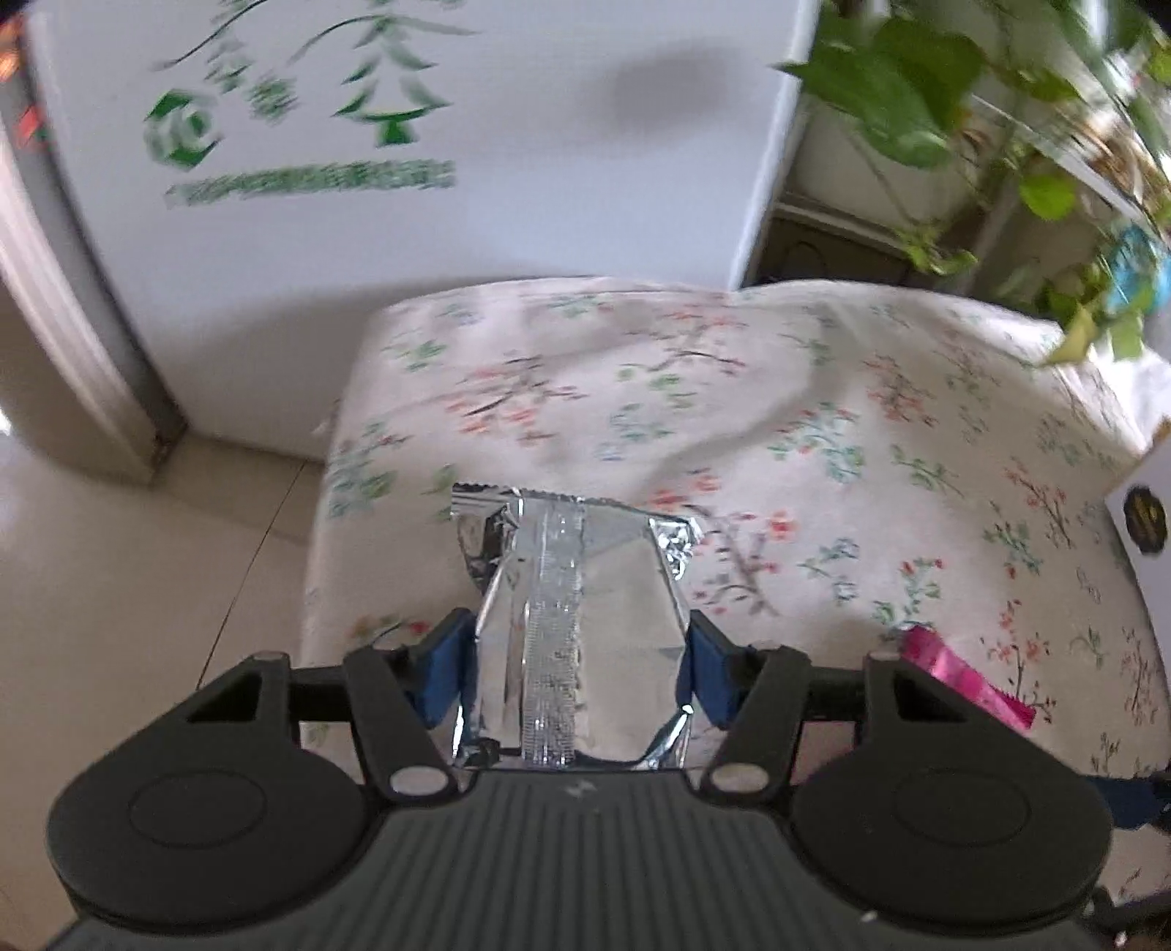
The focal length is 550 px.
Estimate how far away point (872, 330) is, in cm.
28.1
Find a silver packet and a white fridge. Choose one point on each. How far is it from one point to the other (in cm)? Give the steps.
Silver packet: pixel (583, 682), depth ≈ 12.1 cm
White fridge: pixel (274, 170), depth ≈ 23.9 cm
Offset in the image plane ≈ 29.1 cm
Depth offset = 23.9 - 12.1 = 11.8 cm
Total distance = √(offset in the image plane² + depth offset²) = √(29.1² + 11.8²) = 31.4 cm
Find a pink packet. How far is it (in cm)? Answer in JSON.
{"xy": [924, 648], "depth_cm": 15.2}
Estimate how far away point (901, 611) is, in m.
0.18
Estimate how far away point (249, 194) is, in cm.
25.4
